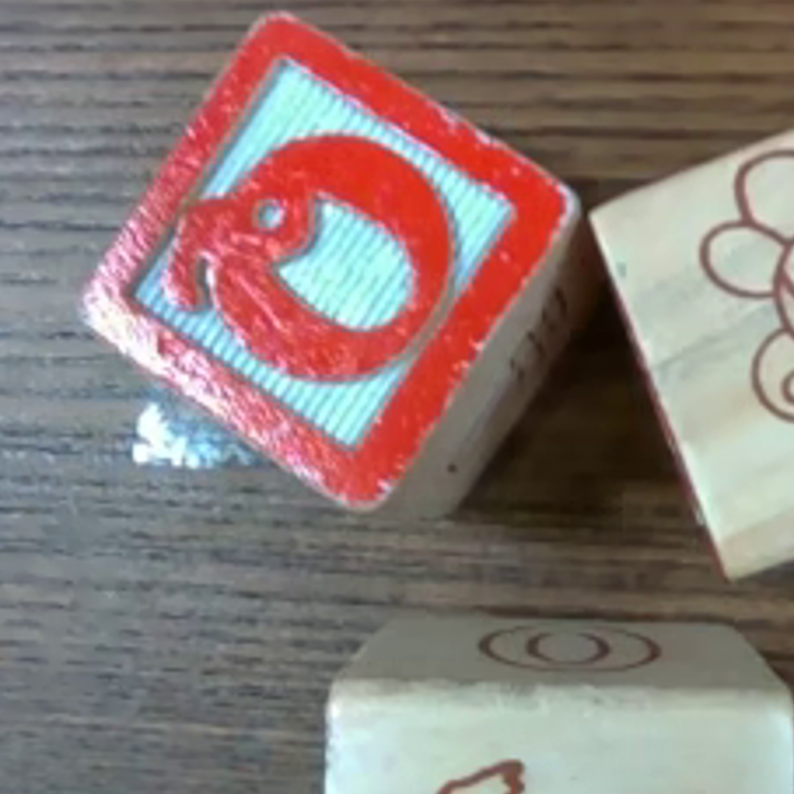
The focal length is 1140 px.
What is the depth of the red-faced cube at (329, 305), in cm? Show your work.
Physical size ≈ 2.9 cm
Edges: (245, 438), (453, 114)
Apparent size = √((453 − 245)² + (438 − 114)²) = 385 px
Distance = focal length × physical size ÷ apparent size = 1140 × 2.9 ÷ 385 = 8.6 cm
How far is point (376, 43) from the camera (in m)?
0.12
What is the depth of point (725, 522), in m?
0.08
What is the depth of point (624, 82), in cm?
11.6
